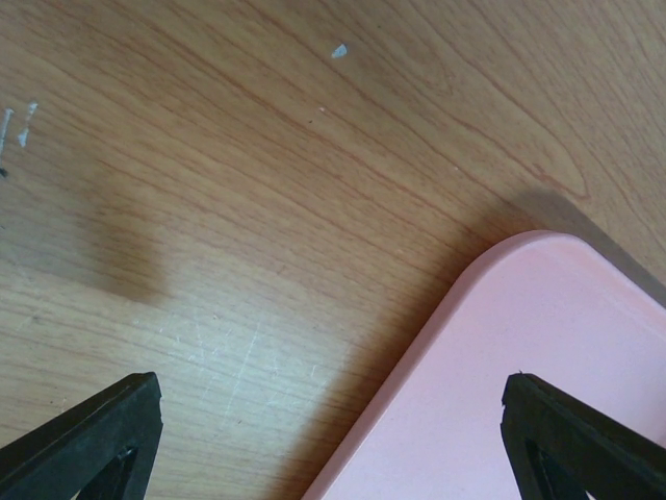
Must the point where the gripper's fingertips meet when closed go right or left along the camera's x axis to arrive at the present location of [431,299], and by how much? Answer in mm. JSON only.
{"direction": "right", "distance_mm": 36}

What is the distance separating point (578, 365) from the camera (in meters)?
0.187

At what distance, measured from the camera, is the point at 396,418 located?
0.528ft

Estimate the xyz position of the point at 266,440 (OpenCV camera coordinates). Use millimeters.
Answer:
(-23, 68, 148)

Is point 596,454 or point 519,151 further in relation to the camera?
point 519,151

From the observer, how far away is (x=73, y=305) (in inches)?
4.19

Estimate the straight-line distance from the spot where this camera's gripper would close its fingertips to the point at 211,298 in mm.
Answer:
47

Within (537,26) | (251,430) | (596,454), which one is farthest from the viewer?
(251,430)

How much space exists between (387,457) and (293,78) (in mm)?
149

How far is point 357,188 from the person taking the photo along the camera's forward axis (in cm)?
11.9

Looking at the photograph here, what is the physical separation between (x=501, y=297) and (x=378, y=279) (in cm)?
5.2

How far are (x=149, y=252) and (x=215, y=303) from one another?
2.4 centimetres

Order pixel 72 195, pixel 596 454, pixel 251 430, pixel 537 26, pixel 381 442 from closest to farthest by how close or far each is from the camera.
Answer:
pixel 596 454 → pixel 72 195 → pixel 537 26 → pixel 251 430 → pixel 381 442

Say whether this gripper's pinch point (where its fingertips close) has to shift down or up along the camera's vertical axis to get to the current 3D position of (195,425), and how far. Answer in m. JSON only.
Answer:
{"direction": "down", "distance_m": 0.023}

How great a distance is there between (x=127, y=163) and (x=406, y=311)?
9.9cm

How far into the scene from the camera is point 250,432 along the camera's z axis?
14.4 centimetres

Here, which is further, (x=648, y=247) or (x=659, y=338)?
(x=659, y=338)

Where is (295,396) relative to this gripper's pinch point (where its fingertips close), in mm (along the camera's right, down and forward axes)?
(-13, 16, 48)

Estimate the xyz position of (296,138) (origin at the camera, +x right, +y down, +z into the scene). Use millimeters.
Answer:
(-9, -30, 108)

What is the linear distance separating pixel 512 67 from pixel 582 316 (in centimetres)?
11.2

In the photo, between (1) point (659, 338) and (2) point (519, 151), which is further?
(1) point (659, 338)

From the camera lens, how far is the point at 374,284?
0.135m

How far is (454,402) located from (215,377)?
99mm

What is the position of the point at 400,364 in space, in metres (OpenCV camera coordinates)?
(0.025, 0.039, 0.143)

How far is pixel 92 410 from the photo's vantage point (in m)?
0.073

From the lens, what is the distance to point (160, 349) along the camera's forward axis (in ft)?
0.393

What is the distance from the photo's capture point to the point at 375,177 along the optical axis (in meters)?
0.120
